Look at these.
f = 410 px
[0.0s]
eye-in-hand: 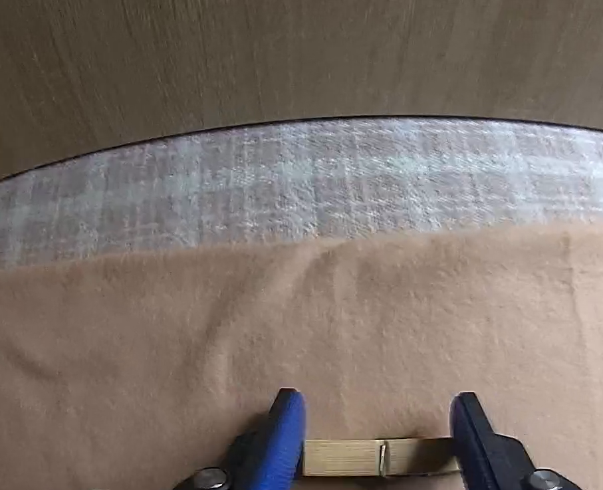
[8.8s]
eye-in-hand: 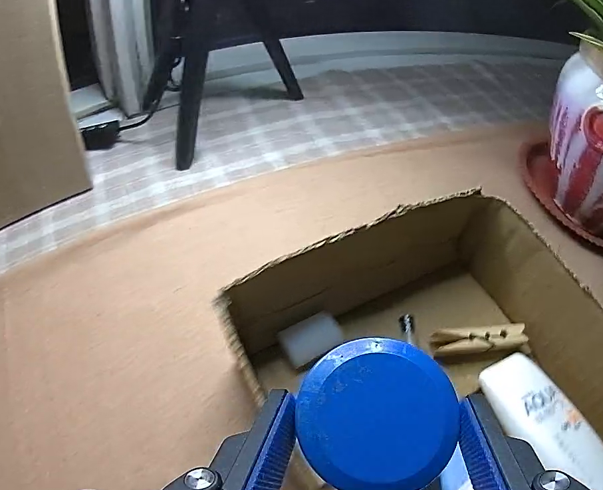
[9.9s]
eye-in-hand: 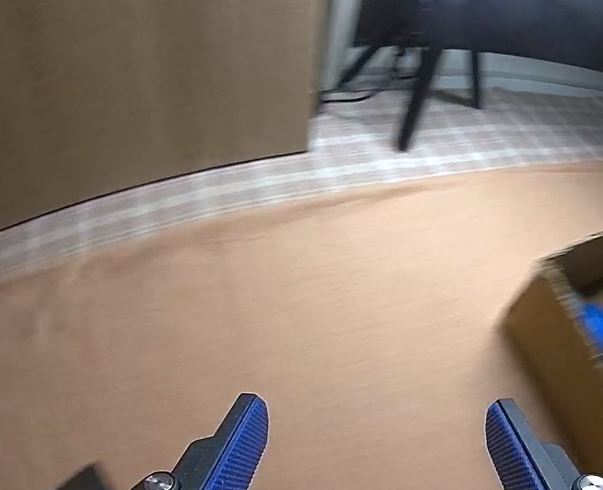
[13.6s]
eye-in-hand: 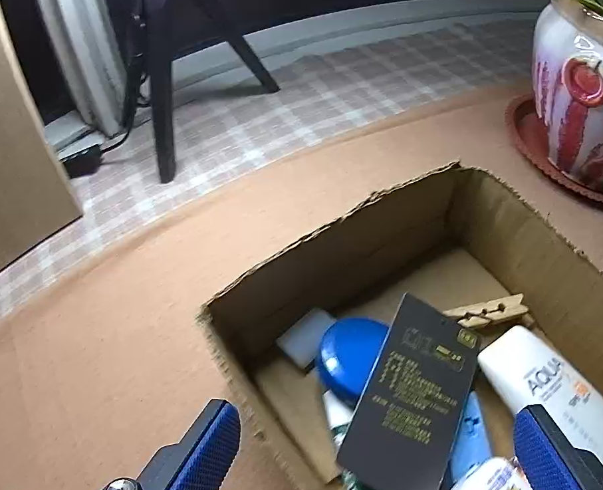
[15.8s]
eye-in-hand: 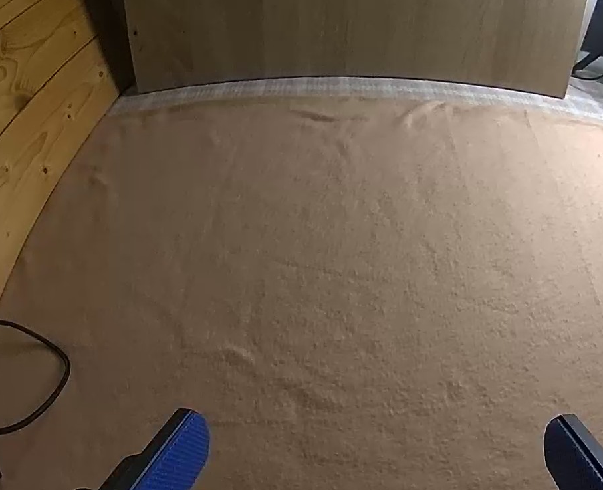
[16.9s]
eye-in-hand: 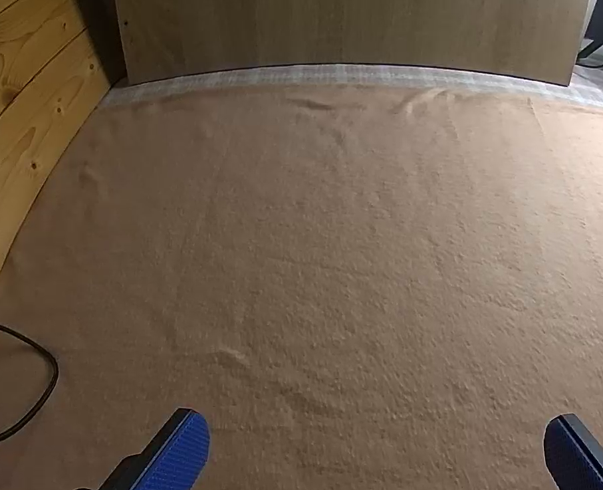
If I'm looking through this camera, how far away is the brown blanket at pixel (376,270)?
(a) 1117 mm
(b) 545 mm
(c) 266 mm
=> (c)
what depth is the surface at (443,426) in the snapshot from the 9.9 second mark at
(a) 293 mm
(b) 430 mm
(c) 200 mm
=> (c)
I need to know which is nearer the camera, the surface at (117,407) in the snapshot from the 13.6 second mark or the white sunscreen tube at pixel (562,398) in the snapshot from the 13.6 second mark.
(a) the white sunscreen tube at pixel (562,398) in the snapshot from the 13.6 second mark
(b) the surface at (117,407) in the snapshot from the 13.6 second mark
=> (a)
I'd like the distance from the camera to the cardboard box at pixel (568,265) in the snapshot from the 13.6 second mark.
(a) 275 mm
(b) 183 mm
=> (b)
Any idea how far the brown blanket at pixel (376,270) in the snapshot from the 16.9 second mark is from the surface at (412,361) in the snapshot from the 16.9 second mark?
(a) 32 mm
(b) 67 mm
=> (b)
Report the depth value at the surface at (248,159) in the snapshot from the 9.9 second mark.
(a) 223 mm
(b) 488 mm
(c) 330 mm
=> (c)
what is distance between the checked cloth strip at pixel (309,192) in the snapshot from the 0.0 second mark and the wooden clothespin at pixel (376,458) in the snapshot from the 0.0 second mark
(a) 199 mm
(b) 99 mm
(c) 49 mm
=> (b)
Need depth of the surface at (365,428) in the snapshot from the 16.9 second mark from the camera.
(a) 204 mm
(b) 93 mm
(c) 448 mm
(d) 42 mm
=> (a)
